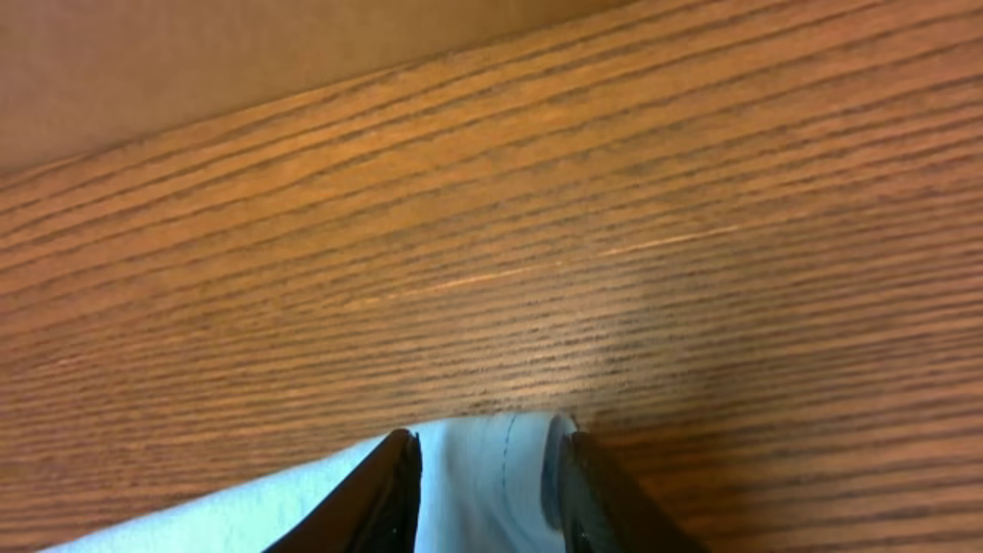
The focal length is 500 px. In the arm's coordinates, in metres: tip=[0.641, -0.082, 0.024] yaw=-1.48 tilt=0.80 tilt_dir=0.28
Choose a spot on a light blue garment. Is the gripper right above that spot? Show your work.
Light blue garment: at (489, 453)
Where the gripper would land: (505, 457)
Offset right in the image ≈ -0.005 m
Offset up in the image ≈ 0.000 m
Image right, in the arm's axes = (cos(yaw), sin(yaw)) = (cos(-1.48), sin(-1.48)) = (0.091, -0.996)
Image up, in the arm's axes = (-sin(yaw), cos(yaw)) = (0.996, 0.091)
Move = offset right × image right + offset up × image up = -0.005 × (0.091, -0.996) + 0.000 × (0.996, 0.091) = (0.000, 0.005) m
New position = tip + move = (0.641, -0.082) + (0.000, 0.005) = (0.641, -0.077) m
Distance to move = √(0.000² + 0.005²) = 0.005 m
Lined up (within 0.02 m)? 0.005 < 0.02, so yes
